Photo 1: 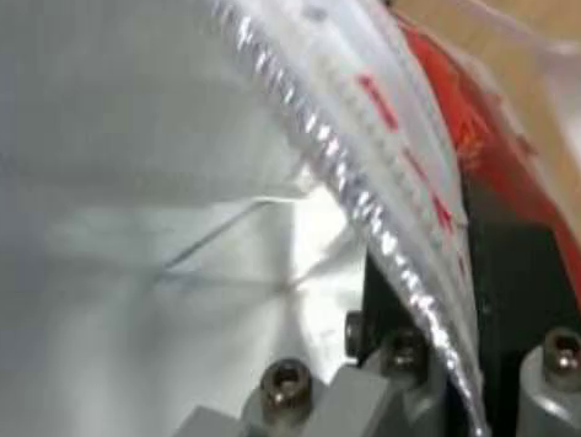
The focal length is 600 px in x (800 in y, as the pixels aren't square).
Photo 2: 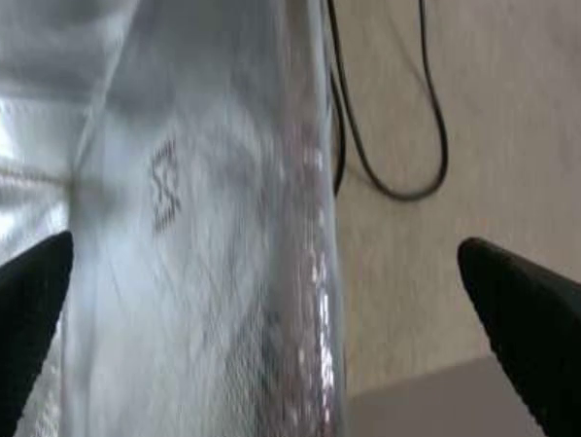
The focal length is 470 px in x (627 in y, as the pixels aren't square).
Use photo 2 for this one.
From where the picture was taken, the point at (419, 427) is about 27.1 cm away.
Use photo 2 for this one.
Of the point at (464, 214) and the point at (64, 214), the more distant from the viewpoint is the point at (464, 214).
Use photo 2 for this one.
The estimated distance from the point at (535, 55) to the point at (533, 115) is 10.4 cm.
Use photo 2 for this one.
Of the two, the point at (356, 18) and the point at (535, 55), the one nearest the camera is the point at (356, 18).
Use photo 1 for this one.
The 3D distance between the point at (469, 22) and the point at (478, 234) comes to 51.4 cm.
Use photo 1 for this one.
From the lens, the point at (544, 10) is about 51.0 cm away.
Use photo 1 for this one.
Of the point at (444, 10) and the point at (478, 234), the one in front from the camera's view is the point at (478, 234).
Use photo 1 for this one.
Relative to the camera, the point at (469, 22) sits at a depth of 58.4 cm.
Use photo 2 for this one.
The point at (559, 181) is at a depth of 75.7 cm.
